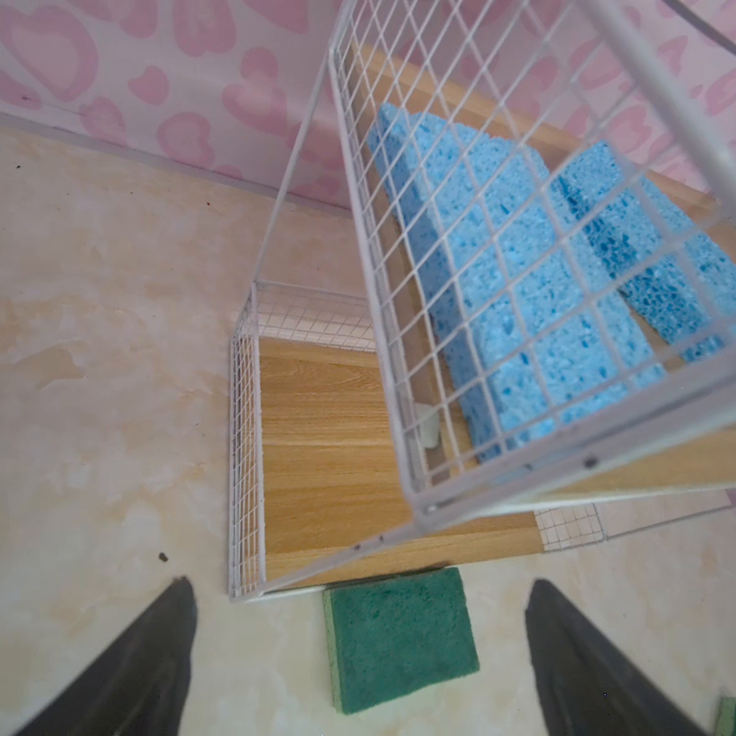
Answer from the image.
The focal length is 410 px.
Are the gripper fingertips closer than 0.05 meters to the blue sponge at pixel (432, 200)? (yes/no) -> No
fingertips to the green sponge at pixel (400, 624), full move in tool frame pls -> Right 0.028 meters, down 0.208 meters and forward 0.128 meters
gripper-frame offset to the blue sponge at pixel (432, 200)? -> Right 0.021 meters, up 0.073 meters and forward 0.070 meters
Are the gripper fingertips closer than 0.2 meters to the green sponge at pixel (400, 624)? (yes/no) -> No
